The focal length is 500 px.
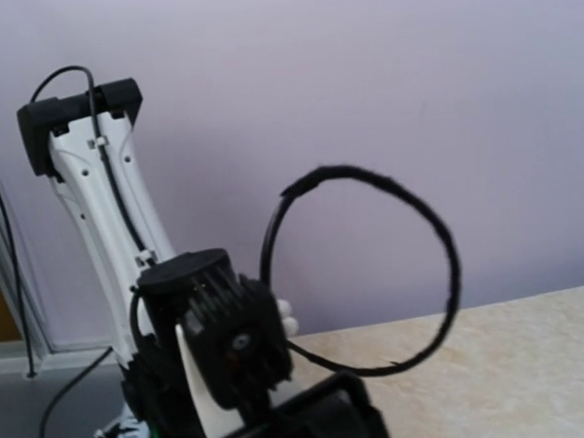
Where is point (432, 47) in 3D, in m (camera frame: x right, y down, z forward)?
(0.181, -0.221, 0.608)

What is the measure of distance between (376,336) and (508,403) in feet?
0.687

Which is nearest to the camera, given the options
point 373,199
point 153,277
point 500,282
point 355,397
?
point 355,397

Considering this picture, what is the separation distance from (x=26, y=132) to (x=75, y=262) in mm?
362

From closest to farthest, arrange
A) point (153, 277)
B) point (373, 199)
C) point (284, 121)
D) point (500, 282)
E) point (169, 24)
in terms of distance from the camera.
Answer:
point (153, 277)
point (169, 24)
point (284, 121)
point (373, 199)
point (500, 282)

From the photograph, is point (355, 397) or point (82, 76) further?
point (82, 76)

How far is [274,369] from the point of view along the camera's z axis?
0.622 feet

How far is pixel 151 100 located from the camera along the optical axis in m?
0.605

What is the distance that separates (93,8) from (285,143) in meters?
0.295

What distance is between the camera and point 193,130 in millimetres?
627

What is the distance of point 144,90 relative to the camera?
1.968 ft

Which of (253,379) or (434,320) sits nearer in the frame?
(253,379)

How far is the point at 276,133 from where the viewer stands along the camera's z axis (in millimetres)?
639

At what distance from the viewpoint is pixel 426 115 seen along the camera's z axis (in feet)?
2.117

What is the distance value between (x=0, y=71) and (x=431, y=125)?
57.1cm

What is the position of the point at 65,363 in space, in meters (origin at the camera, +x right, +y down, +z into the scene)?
(-0.344, 0.219, 0.699)

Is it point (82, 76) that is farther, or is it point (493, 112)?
point (493, 112)

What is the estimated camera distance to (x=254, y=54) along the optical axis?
59.5 centimetres

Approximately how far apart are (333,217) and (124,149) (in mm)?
374

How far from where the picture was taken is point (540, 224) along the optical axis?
2.401ft

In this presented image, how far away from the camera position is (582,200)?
0.722 meters

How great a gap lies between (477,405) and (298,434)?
42.4cm

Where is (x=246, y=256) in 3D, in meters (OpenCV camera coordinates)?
(-0.065, 0.054, 0.708)
